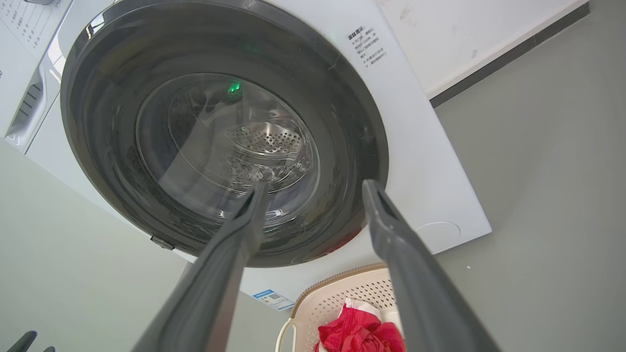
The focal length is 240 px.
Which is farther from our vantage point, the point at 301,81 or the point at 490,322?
the point at 490,322

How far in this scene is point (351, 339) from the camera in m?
0.477

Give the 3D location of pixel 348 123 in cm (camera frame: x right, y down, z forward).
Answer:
(4.8, -6.3, 31.0)

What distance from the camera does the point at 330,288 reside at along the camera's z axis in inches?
22.16

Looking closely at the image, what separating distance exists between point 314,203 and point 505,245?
1.392 ft

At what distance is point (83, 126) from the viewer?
0.350 meters

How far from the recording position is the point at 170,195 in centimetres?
46.4

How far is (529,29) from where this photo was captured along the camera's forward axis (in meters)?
0.803

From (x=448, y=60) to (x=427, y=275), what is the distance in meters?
1.045

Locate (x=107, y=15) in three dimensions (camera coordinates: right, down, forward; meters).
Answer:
(-0.223, -0.173, 0.255)

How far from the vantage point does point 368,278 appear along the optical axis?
528 millimetres

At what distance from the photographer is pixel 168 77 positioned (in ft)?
1.017

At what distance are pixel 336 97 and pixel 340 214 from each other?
212mm

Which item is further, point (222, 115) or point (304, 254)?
point (304, 254)

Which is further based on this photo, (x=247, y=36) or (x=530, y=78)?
(x=530, y=78)

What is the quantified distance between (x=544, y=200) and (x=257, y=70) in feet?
2.084

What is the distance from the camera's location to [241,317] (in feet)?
2.930

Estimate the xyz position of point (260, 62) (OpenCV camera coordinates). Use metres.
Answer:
(-0.058, -0.128, 0.278)

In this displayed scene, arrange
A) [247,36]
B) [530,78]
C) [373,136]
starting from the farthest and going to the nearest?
1. [530,78]
2. [373,136]
3. [247,36]

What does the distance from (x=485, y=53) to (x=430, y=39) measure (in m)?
0.219

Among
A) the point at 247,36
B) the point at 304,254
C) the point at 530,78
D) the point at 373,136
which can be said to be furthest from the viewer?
the point at 530,78

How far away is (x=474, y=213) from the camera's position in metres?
0.476

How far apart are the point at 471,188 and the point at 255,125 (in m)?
0.404
